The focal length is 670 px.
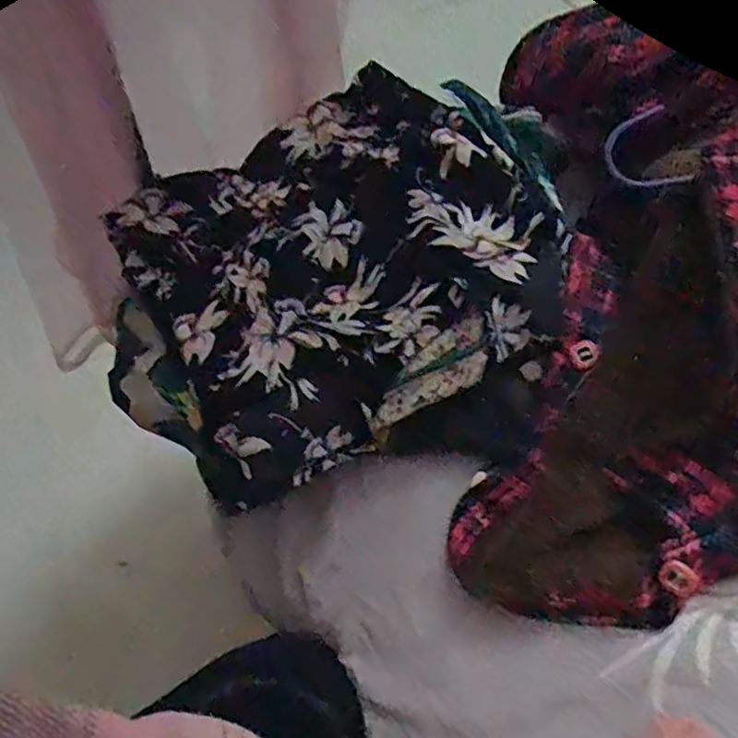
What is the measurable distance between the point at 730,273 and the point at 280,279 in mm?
308

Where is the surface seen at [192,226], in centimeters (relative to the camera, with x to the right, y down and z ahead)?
(-15.2, -12.3, 57.8)

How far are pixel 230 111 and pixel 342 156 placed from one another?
27.2 centimetres

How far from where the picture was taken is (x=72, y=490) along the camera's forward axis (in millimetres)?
788

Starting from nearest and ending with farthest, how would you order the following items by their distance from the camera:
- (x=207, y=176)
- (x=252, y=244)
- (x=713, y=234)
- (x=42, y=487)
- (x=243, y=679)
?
(x=713, y=234) < (x=243, y=679) < (x=252, y=244) < (x=207, y=176) < (x=42, y=487)

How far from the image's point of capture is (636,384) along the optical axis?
460 millimetres

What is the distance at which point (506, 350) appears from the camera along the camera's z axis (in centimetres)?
48.8

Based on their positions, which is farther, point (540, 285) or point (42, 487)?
point (42, 487)

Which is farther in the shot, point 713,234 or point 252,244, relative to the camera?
point 252,244

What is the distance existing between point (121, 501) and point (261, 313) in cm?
47.4

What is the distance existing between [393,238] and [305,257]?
70 millimetres

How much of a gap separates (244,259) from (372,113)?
0.183 m

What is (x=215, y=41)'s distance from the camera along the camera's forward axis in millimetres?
710

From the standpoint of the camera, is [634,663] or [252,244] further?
[252,244]

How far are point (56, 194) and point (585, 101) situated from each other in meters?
0.506

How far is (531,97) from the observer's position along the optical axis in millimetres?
734

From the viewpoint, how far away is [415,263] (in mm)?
496

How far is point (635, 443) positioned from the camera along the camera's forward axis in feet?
1.503

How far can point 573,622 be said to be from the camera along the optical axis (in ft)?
1.478

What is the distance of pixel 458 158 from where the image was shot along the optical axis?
0.563 meters

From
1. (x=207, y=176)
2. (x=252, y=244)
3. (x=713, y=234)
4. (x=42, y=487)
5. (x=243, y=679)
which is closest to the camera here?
(x=713, y=234)

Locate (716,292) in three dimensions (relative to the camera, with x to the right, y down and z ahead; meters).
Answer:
(0.225, -0.049, 0.434)

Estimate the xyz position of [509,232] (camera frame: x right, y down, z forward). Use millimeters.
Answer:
(112, -109, 535)
